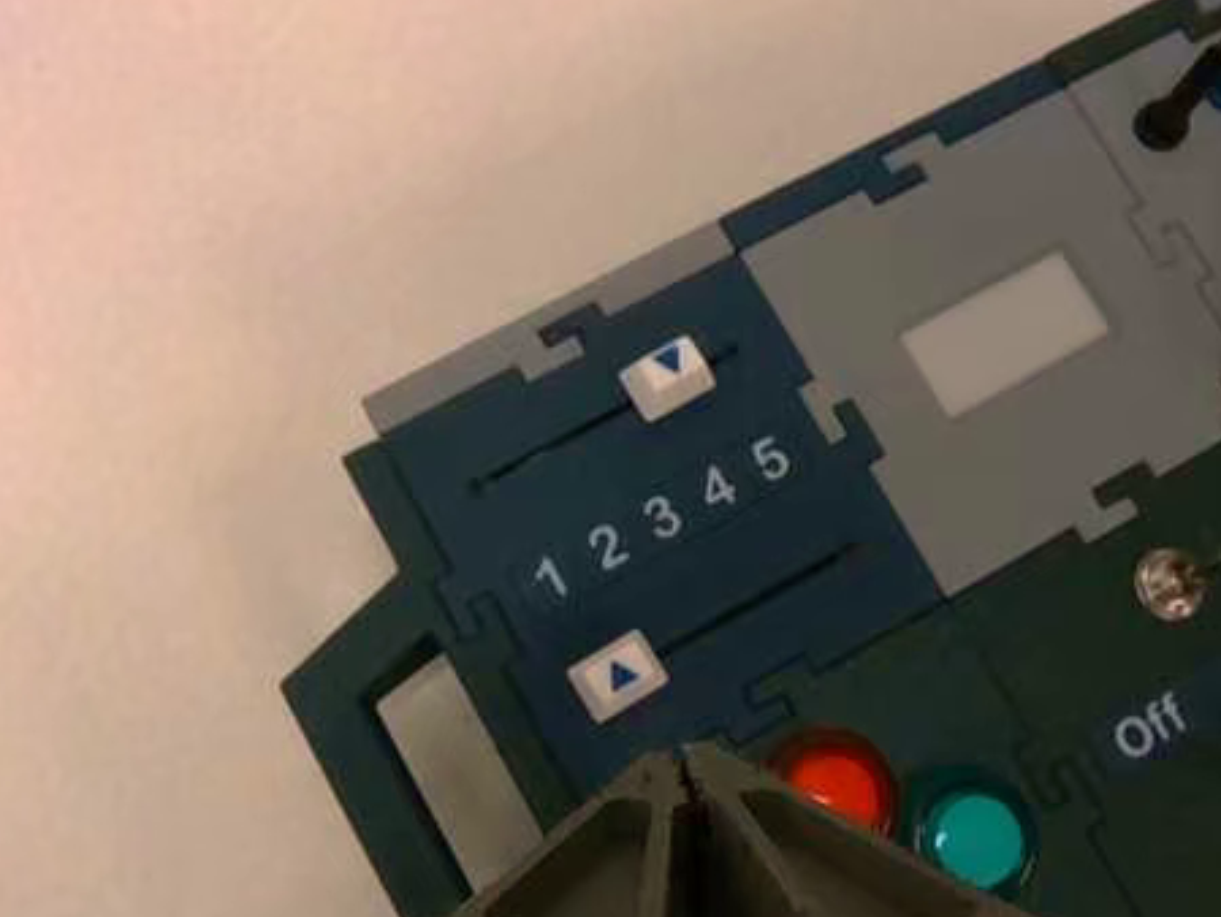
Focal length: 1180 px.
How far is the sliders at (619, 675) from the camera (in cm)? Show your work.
True size: about 2.0 cm
Edges: (581, 699), (655, 653)
Size in pixels = sqrt((655 - 581)^2 + (699 - 653)^2) = 87 px
Distance from the camera = focal length * true size / size in pixels = 1180 * 2.0 / 87 = 27.1 cm
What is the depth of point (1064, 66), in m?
0.306
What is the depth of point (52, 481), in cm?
34.1
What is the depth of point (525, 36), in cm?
36.7
